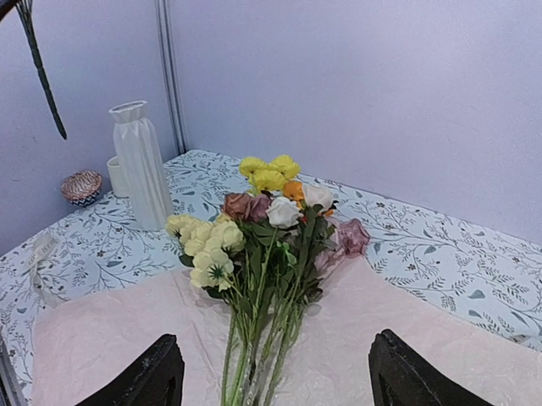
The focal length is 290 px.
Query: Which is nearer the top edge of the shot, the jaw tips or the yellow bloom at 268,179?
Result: The yellow bloom at 268,179.
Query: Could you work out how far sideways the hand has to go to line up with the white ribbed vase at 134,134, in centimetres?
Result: Left 22.7 centimetres.
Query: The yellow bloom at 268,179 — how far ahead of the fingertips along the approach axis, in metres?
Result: 0.399 metres.
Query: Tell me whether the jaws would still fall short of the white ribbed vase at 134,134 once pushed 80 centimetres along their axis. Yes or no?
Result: No.
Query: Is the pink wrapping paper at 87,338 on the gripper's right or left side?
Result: Left.
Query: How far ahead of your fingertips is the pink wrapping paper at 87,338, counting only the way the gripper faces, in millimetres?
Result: 135 millimetres.
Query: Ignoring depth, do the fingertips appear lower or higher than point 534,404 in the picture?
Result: Higher.
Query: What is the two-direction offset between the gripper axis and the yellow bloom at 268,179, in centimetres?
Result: Left 0.7 centimetres, down 8.9 centimetres.
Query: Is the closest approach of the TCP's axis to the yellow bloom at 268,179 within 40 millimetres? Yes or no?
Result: No.
